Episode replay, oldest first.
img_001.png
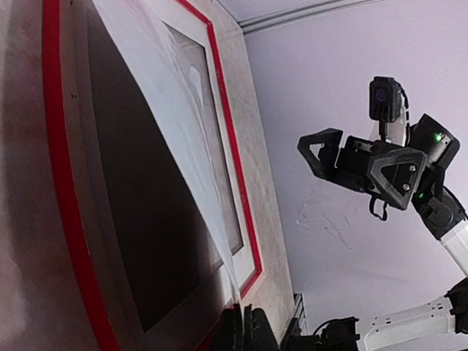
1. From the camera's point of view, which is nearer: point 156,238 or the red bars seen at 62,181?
red bars seen at 62,181
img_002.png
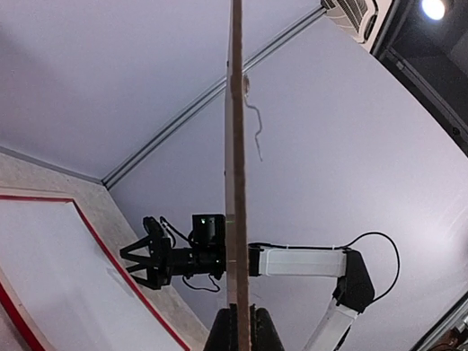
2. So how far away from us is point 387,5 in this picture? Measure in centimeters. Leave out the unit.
199.6
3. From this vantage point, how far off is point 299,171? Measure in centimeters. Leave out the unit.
90.9
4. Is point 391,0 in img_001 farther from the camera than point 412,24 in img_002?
no
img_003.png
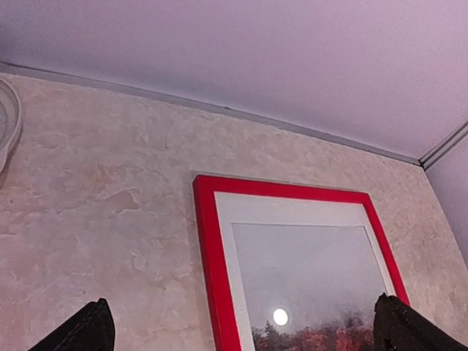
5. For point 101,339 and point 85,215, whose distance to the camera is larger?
point 85,215
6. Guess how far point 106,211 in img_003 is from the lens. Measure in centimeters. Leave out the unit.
34.9
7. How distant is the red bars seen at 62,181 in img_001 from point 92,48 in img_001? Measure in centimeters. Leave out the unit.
10.9
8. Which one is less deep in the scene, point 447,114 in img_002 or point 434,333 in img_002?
point 434,333 in img_002
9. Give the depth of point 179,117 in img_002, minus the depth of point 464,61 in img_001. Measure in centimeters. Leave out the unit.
35.5
